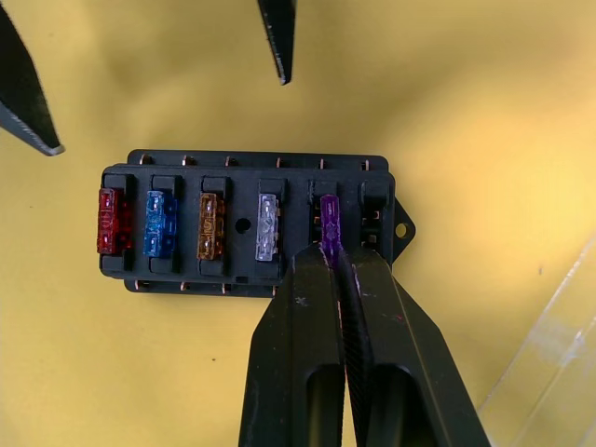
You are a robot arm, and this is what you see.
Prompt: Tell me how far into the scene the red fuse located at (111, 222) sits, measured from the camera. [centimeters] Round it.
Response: 12 centimeters

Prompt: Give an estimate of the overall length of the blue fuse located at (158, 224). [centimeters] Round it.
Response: 2 centimeters

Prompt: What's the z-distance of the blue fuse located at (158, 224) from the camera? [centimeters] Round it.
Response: 12 centimeters

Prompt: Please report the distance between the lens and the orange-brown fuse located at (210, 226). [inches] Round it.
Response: 5 inches

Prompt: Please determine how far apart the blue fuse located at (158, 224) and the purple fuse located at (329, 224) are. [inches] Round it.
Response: 2 inches

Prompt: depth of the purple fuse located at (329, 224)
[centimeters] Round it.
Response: 11 centimeters

